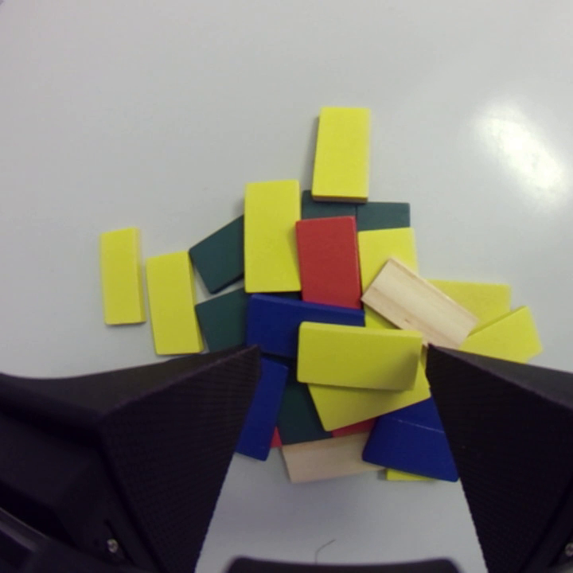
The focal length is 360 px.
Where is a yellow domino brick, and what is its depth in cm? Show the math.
Position in the image: (273, 196)
Endpoints: (272, 181), (272, 291)
Size in pixels = 291 − 181 = 110 px
Physical size ≈ 4.1 cm
Depth = focal length × physical size / size in pixels = 360 × 4.1 / 110 = 13.4 cm
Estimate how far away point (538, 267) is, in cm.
14.0
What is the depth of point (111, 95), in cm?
15.2
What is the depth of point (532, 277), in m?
0.139
